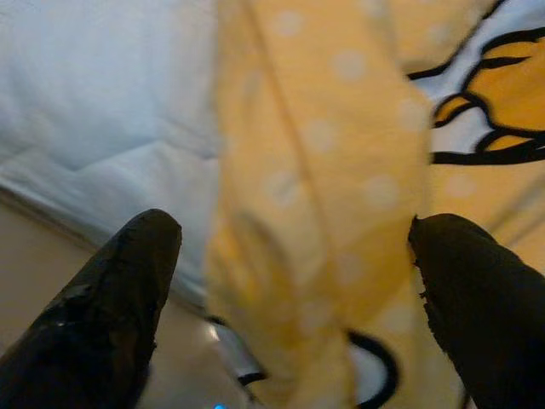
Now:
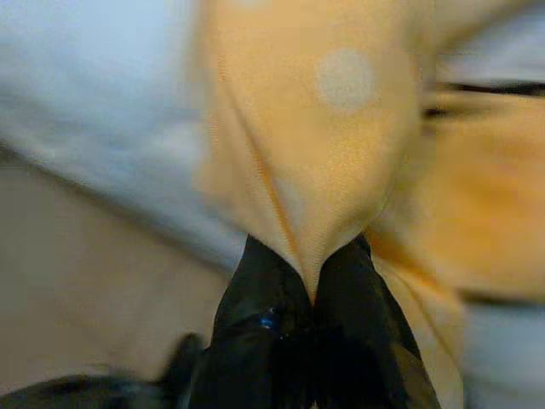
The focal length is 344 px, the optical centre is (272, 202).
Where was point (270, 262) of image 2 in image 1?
moved
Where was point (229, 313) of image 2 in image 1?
on the gripper
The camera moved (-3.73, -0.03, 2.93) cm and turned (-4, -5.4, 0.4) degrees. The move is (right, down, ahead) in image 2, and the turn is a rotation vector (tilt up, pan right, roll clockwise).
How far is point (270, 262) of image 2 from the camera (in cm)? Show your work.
Match in image 1: it moved, so can't triangulate
Estimated depth ~ 6.4 cm
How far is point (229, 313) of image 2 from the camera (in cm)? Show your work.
Match in image 1: it moves with the camera, so can't triangulate
Estimated depth ~ 6.1 cm
